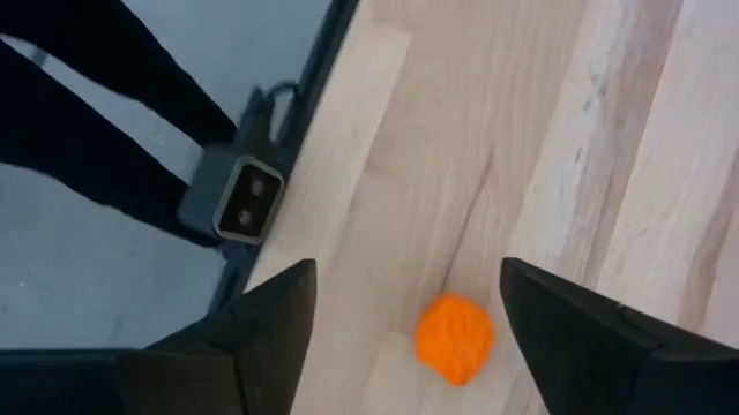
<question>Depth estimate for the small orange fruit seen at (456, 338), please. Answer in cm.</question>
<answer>17.2</answer>
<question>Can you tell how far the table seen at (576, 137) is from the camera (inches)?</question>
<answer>8.0</answer>
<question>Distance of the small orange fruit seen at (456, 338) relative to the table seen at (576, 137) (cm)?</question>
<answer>12.7</answer>
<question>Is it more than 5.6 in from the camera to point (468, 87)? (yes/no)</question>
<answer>Yes.</answer>
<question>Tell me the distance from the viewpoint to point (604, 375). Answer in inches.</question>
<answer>2.6</answer>
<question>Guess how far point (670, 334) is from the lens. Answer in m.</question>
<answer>0.062</answer>
